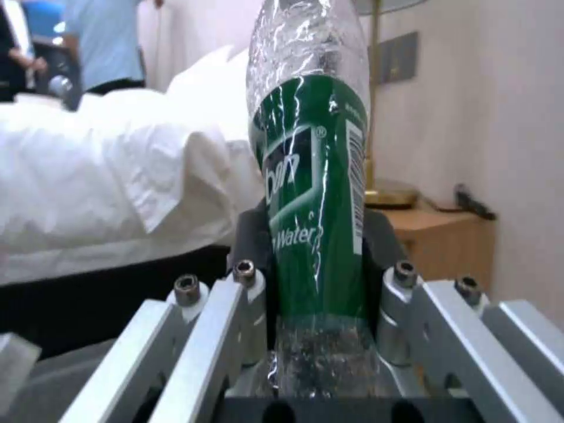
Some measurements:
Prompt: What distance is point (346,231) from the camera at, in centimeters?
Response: Its depth is about 9.8 centimeters.

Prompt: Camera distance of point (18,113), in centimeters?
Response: Depth: 51.8 centimeters.

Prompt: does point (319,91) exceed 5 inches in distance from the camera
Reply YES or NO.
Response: NO.

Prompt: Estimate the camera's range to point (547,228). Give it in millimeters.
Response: I'd estimate 559 millimeters.

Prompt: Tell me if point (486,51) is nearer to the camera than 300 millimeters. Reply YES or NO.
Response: NO.

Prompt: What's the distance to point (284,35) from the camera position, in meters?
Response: About 0.117 meters from the camera.

